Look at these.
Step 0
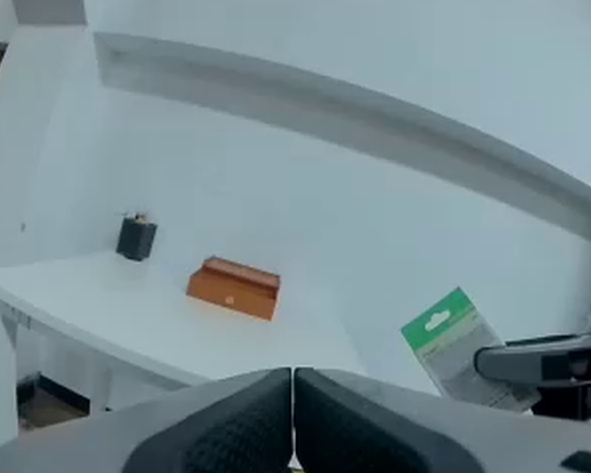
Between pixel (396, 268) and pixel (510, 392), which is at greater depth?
pixel (396, 268)
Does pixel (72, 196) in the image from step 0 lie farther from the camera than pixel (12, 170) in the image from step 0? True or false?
true
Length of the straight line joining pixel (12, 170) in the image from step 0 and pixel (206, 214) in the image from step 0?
approx. 29.7 inches
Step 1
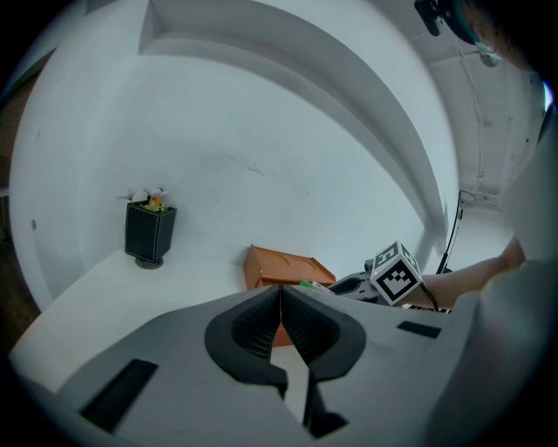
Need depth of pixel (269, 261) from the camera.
approx. 13.9 inches
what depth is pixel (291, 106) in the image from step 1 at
approx. 13.1 inches
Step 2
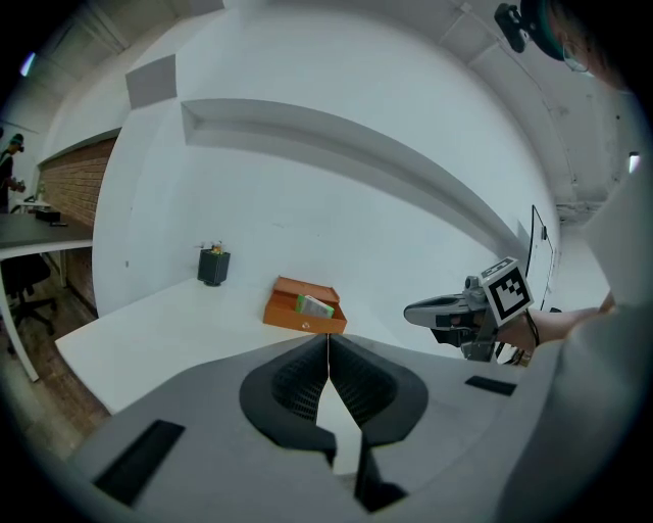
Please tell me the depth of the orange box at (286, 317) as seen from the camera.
approx. 16.4 inches
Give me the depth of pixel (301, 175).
approx. 24.4 inches
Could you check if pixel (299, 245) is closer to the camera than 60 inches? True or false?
true
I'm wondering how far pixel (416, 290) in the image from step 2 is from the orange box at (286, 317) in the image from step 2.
approx. 28.5 inches
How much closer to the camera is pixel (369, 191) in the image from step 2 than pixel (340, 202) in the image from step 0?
15.6 inches
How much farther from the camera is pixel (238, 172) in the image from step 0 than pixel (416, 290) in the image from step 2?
10.4 inches
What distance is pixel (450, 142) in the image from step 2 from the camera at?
approx. 21.1 inches
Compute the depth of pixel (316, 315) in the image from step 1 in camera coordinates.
approx. 2.7 inches
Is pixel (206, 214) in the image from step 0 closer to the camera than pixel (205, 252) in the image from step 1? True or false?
false
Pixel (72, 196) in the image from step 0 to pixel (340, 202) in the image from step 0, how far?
approx. 41.2 inches
